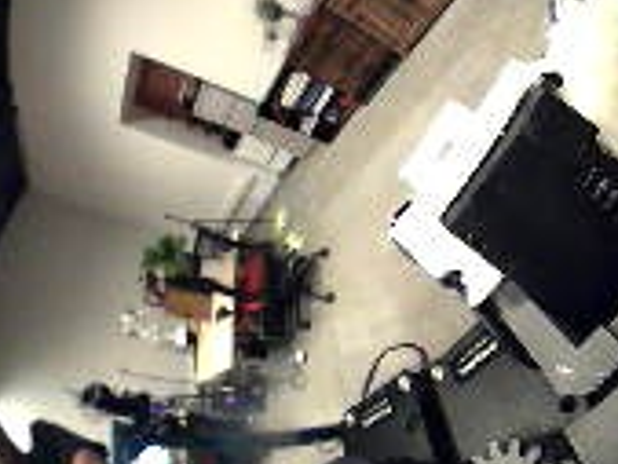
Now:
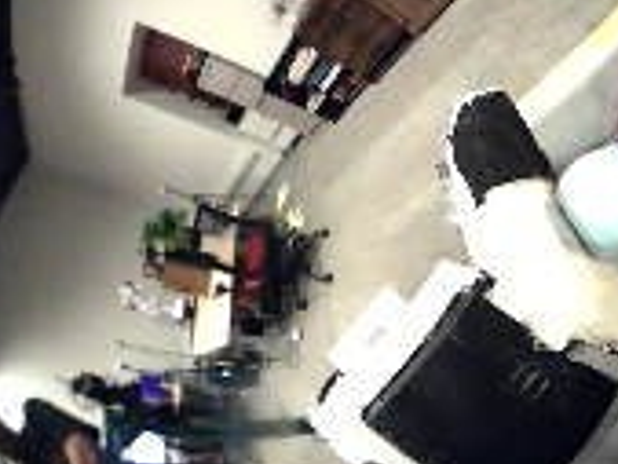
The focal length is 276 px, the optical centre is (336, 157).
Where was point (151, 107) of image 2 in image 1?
[150, 136]
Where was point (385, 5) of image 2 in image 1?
[373, 28]
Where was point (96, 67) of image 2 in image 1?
[94, 96]
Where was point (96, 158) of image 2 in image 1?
[95, 187]
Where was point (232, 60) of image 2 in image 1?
[226, 87]
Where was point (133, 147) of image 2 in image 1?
[131, 175]
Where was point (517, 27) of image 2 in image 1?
[498, 41]
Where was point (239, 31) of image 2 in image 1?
[232, 58]
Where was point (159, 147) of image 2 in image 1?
[157, 175]
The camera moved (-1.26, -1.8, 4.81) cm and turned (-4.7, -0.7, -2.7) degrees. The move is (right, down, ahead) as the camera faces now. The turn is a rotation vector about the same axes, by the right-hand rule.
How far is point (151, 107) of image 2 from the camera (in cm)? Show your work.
Same point in image 1: (150, 136)
Lens distortion: too large to triangulate
Depth by eye ≈ 286.7 cm
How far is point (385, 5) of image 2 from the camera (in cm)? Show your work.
Same point in image 1: (373, 28)
Lens distortion: too large to triangulate
Depth by eye ≈ 187.1 cm
